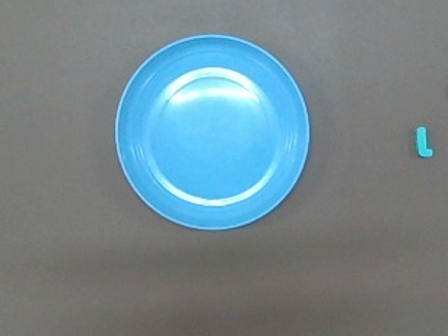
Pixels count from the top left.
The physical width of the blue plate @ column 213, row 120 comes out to 8 inches.
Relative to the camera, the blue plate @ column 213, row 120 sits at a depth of 23 inches.
